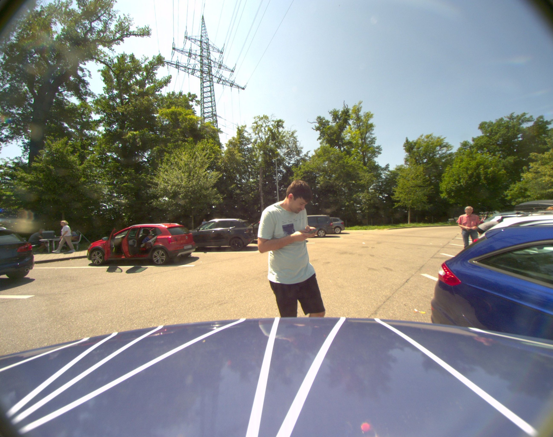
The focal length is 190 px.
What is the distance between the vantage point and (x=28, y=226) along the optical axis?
15970 mm

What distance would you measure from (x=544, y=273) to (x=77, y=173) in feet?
60.3

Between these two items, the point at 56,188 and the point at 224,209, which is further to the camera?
the point at 224,209

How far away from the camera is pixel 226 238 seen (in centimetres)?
946

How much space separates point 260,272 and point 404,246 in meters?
10.9

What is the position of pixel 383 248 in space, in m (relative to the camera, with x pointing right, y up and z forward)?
(5.33, -1.39, 9.76)

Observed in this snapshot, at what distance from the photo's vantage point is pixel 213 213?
18.8 metres

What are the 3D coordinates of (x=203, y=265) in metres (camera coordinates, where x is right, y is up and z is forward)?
(-2.78, -1.68, 7.32)

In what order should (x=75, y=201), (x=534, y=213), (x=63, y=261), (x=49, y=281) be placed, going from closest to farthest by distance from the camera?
(x=49, y=281) < (x=534, y=213) < (x=63, y=261) < (x=75, y=201)

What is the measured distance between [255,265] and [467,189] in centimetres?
3344

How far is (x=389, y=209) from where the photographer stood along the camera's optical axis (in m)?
34.7

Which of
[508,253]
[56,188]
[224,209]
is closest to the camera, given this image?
[508,253]

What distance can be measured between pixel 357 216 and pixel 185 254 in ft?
111

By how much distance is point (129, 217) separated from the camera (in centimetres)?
1935

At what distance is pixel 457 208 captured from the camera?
1515 inches

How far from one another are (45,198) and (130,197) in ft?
36.0

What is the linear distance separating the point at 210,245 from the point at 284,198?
1925 cm

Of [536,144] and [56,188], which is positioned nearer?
[56,188]

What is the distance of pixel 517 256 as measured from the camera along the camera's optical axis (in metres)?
1.43

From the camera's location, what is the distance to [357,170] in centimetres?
2993

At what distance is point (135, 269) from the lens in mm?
7024

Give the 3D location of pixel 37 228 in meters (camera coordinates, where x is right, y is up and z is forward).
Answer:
(-20.04, -0.65, 16.23)

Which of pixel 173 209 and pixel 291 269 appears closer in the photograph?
pixel 291 269
